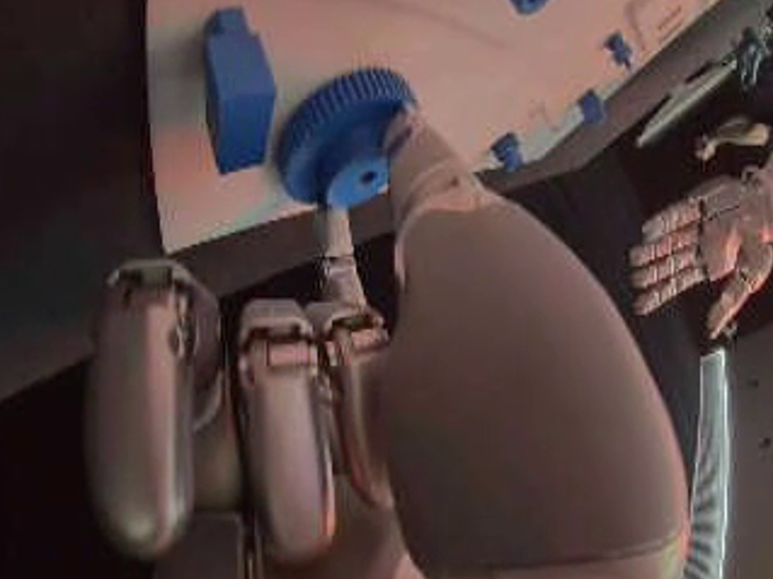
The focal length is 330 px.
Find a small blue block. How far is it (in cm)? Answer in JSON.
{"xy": [241, 88], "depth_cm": 5.4}
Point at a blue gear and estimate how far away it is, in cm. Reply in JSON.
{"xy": [330, 148], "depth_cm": 11.3}
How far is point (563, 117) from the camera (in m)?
0.294
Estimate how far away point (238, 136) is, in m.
0.062
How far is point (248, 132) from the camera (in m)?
0.062
